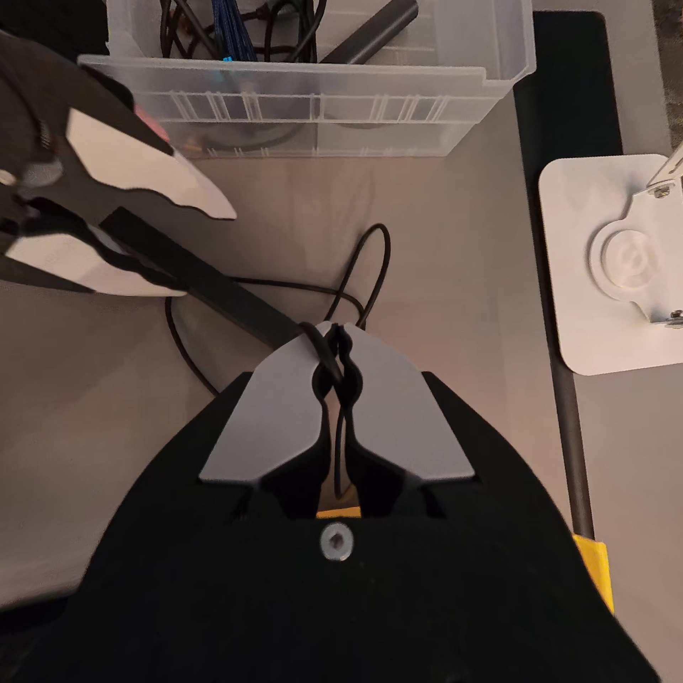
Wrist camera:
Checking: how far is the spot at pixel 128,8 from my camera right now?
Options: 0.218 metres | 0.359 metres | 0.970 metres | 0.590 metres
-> 0.218 metres
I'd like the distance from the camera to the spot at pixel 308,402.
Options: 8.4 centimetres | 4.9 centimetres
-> 8.4 centimetres
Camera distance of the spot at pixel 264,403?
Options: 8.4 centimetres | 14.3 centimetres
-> 8.4 centimetres
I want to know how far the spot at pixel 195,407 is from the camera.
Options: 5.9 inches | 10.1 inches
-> 10.1 inches
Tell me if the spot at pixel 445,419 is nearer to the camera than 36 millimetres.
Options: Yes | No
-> No
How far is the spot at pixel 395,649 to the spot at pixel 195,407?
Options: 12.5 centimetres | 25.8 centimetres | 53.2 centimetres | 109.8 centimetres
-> 25.8 centimetres
